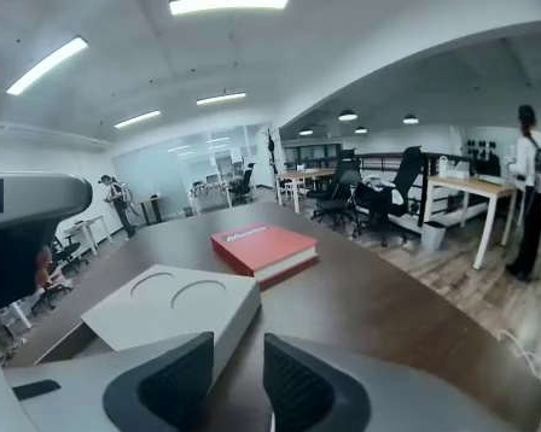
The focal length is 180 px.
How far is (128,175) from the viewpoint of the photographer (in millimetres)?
4319

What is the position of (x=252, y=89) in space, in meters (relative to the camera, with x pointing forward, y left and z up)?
(4.470, 0.359, 3.345)

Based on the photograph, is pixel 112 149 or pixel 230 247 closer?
pixel 230 247

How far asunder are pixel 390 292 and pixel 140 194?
5739mm

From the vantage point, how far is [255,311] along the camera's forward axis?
237mm

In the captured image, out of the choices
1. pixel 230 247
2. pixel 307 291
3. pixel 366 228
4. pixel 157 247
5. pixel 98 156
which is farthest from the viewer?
pixel 98 156

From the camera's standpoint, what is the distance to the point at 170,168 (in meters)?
4.614

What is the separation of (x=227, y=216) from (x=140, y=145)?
5.198 m

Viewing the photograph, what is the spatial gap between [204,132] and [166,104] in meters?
1.292

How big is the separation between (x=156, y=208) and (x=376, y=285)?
5415 millimetres

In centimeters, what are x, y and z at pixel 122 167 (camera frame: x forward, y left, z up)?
(424.4, 414.8, 159.2)

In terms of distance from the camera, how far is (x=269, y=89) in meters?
4.556

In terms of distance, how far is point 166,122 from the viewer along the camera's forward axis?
14.006 ft

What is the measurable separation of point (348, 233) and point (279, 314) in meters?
2.200

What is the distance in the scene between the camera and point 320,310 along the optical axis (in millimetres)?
238

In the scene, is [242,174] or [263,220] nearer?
[263,220]

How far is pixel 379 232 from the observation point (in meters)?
2.162

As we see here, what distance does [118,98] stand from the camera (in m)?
3.089

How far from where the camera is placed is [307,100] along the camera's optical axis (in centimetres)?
348.5

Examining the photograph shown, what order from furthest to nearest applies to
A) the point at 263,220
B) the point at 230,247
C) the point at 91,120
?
the point at 91,120
the point at 263,220
the point at 230,247

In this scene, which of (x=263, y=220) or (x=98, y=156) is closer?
(x=263, y=220)

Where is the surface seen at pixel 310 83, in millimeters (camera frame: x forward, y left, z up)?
(3177, -812, 2488)

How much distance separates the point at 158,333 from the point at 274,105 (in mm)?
5616
